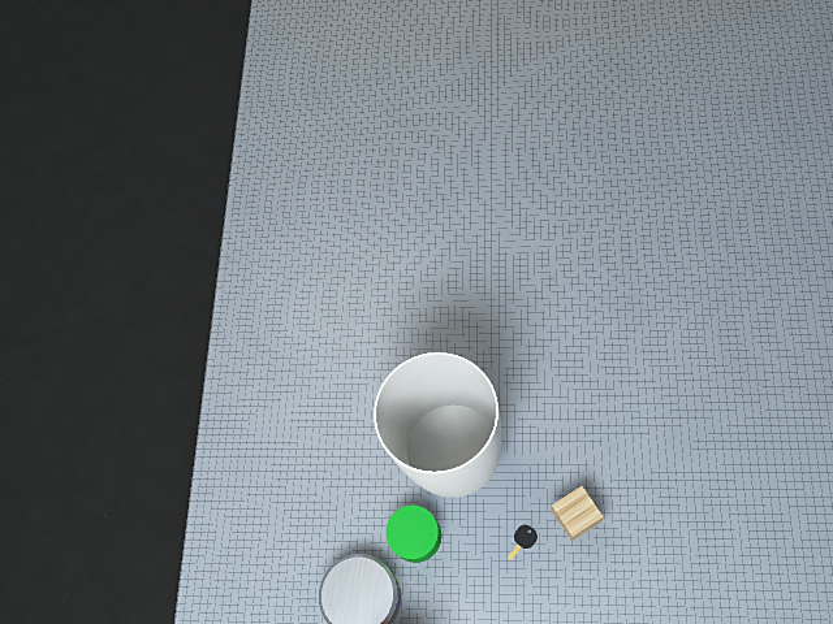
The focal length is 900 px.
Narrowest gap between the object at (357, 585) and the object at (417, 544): 1.5 cm
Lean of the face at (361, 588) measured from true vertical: 90 degrees
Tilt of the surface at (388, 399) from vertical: 0 degrees
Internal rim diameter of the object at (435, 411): 11.8 cm
